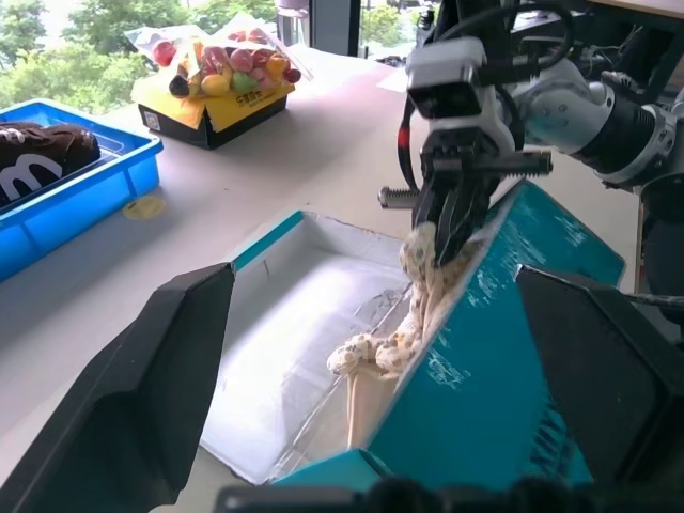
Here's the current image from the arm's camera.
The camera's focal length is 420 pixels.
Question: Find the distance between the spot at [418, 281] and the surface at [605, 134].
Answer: Just about 19.6 centimetres.

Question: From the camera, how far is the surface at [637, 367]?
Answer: Approximately 6.4 centimetres.

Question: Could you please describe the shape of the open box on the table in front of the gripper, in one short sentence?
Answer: The open box is rectangular.

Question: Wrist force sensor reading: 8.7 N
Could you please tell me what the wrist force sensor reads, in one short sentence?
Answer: The wrist force sensor reads 8.7 N.

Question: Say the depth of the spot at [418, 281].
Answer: Close to 26.9 centimetres.

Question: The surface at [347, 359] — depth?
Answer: It's about 27.9 centimetres away.

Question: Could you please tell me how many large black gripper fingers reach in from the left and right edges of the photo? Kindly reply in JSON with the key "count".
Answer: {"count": 2}

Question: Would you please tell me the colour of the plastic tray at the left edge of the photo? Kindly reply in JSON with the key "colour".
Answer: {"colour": "blue"}

